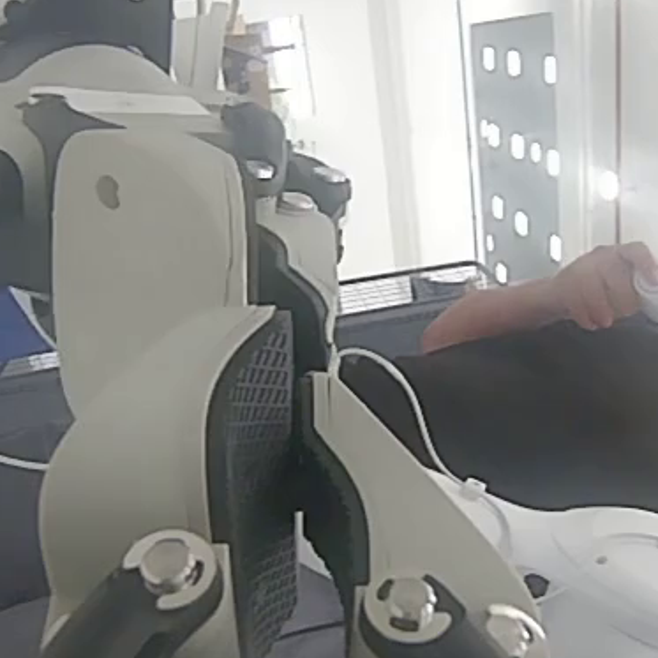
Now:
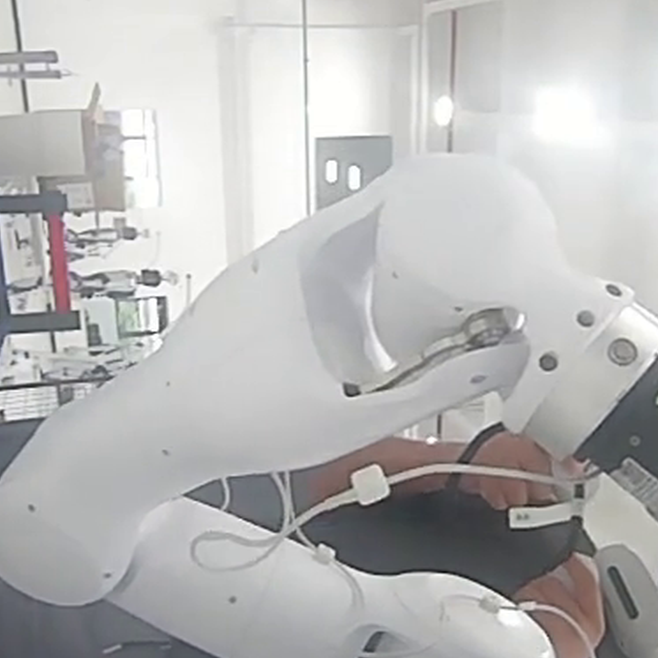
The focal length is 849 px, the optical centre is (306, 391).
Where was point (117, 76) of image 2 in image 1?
out of view
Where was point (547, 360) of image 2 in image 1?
moved
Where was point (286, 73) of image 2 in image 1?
out of view
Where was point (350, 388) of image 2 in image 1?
moved
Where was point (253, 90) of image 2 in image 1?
out of view
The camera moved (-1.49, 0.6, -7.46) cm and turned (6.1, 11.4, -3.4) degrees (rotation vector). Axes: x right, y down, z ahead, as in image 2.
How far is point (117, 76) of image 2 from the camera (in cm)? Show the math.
In image 1: out of view, so can't triangulate
Depth: about 712.7 cm
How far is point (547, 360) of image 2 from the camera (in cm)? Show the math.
In image 1: it moved, so can't triangulate
Depth: about 35.0 cm
